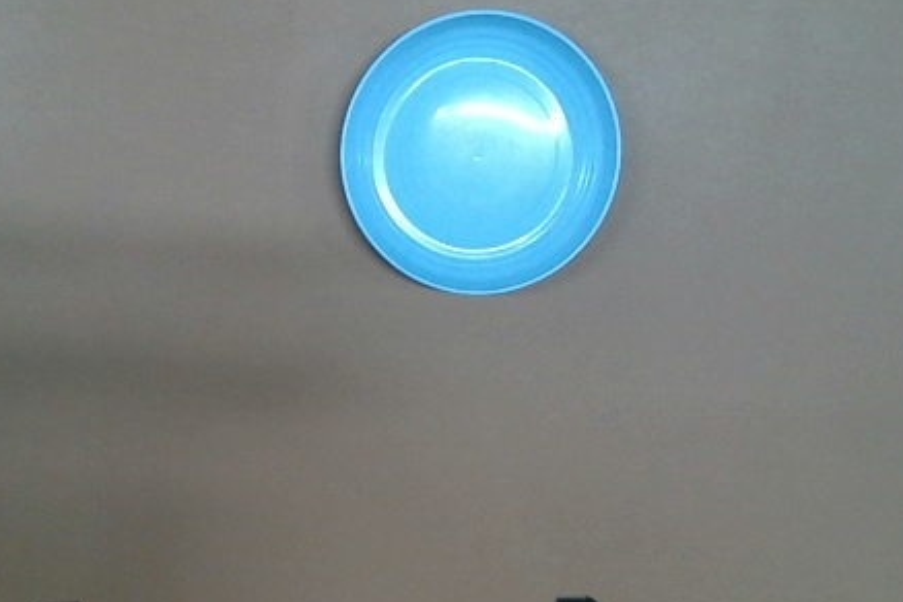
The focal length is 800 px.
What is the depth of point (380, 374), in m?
0.622
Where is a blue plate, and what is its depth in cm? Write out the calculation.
Position in the image: (479, 157)
Opposite edges: (480, 11), (480, 293)
Size in pixels = 293 - 11 = 282 px
Physical size ≈ 19.6 cm
Depth = focal length · physical size / size in pixels = 800 · 19.6 / 282 = 55.6 cm
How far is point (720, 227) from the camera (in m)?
0.588
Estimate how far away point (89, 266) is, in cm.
61.0
